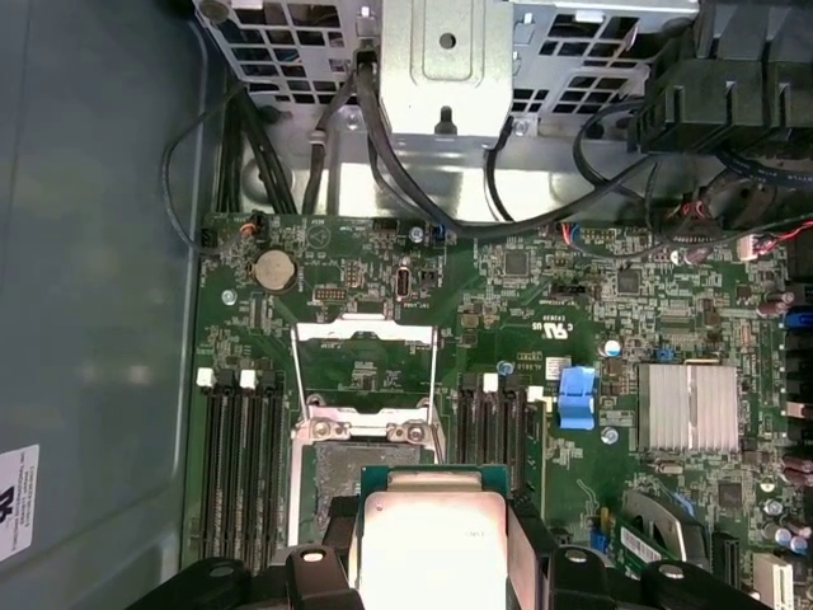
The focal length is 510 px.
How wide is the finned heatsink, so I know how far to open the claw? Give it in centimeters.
4.6 centimetres
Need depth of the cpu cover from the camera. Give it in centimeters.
25.6 centimetres.
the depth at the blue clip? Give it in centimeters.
Estimated at 25.0 centimetres.
